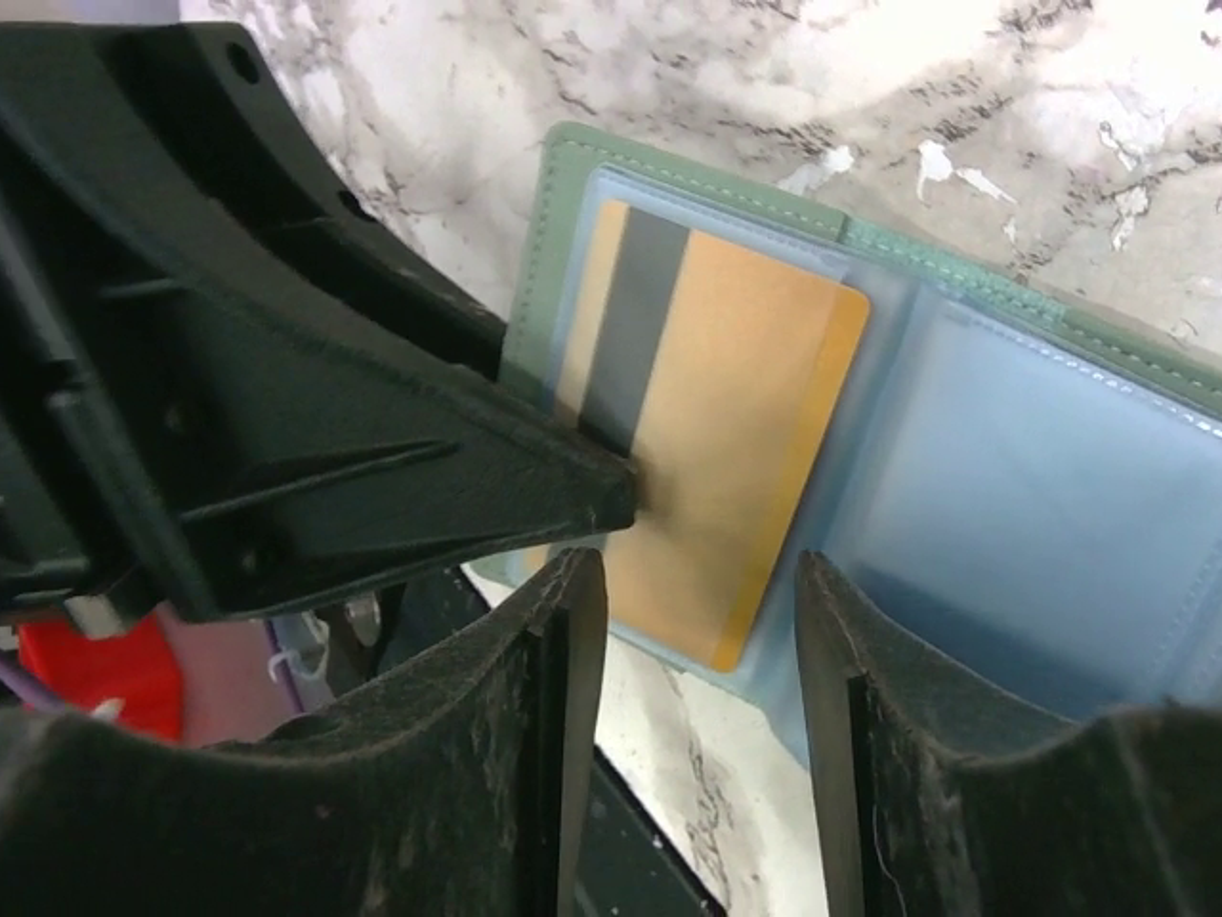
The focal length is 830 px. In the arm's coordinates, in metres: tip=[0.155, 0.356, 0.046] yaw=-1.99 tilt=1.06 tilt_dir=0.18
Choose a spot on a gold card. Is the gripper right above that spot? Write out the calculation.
Gold card: at (713, 339)
Going straight down, the gripper lands at: (756, 557)
Error right in the picture ≈ -0.002 m
Error up in the picture ≈ 0.041 m
Picture right, in the arm's axes = (cos(yaw), sin(yaw)) = (cos(-1.99), sin(-1.99)) = (-0.407, -0.913)
Picture up, in the arm's axes = (-sin(yaw), cos(yaw)) = (0.913, -0.407)
Move = error right × picture right + error up × picture up = -0.002 × (-0.407, -0.913) + 0.041 × (0.913, -0.407) = (0.038, -0.015) m
New position = tip + move = (0.155, 0.356) + (0.038, -0.015) = (0.193, 0.341) m
Length of the move = √(0.038² + (-0.015)²) = 0.041 m
Lined up (within 0.02 m)? 0.041 ≥ 0.02, so no
